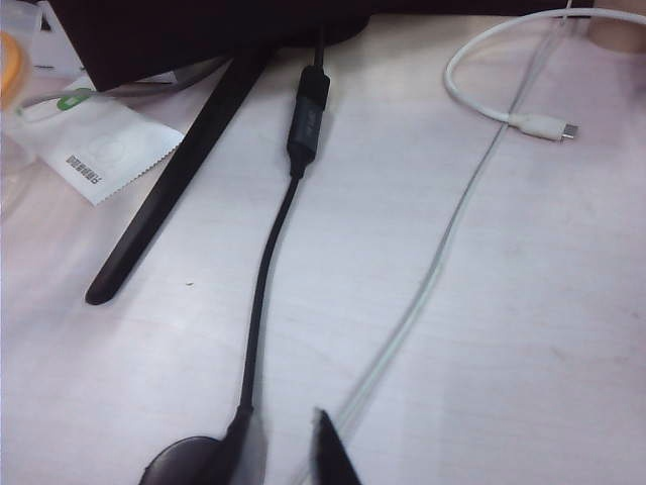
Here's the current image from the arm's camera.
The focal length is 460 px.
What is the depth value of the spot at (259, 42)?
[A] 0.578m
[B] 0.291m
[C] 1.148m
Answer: B
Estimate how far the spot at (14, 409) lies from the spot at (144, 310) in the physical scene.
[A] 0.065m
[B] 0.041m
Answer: A
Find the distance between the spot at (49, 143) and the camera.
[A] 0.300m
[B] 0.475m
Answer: A
